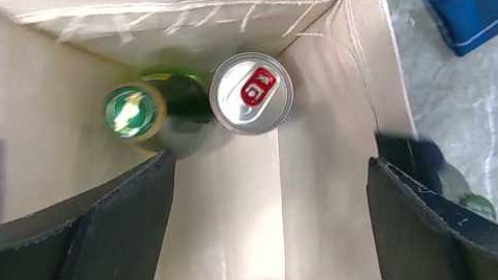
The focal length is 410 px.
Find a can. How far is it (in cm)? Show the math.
Location: (252, 86)
Edge pixels: (209, 93), (292, 93)
Size in pixels = 292 - 209 = 83 px
Actual size ~ 5.2 cm
Depth = focal length * actual size / size in pixels = 410 * 5.2 / 83 = 25.7 cm
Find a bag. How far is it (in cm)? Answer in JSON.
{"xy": [268, 277], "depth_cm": 38.4}
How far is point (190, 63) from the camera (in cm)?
25.8
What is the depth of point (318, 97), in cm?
26.3
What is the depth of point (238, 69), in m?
0.25
